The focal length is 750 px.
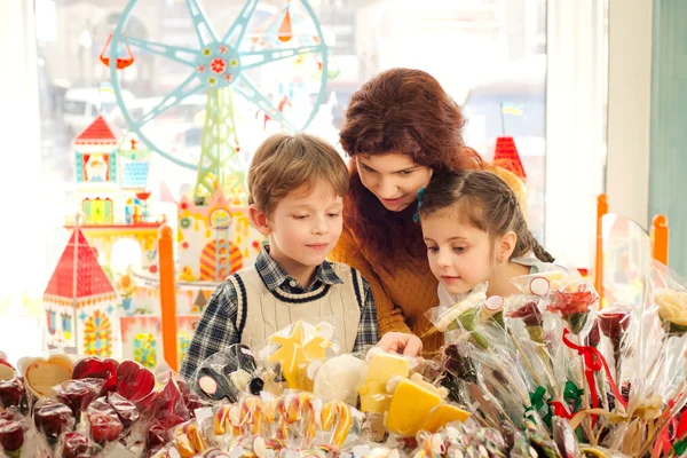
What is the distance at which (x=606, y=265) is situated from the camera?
125 inches

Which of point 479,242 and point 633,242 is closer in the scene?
point 479,242

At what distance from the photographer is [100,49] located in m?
3.49

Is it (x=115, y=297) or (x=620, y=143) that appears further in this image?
(x=620, y=143)

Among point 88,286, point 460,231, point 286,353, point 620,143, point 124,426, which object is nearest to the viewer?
point 124,426

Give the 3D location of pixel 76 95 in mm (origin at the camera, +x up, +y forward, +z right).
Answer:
(625, 3523, -1252)

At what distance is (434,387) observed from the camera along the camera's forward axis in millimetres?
1018

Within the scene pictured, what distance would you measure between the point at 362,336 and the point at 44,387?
2.45ft

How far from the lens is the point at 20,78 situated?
344cm

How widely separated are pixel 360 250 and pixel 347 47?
1875mm

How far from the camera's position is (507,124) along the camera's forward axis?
3609 mm

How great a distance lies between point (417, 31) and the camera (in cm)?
352

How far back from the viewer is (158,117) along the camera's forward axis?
3.51 metres

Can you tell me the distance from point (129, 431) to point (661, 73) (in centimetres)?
301

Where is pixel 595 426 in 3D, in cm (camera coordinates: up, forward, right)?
(-27, 104, 35)

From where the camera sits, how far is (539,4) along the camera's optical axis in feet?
11.6

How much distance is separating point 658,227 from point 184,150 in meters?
2.08

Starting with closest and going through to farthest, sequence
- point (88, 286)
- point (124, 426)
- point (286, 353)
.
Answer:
point (124, 426) < point (286, 353) < point (88, 286)

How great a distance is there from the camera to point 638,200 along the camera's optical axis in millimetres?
3461

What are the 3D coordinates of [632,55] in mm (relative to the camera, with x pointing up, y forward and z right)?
(783, 3396, 1305)

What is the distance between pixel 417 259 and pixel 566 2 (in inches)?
84.3

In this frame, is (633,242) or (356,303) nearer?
(356,303)

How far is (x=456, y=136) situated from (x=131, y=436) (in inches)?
40.0
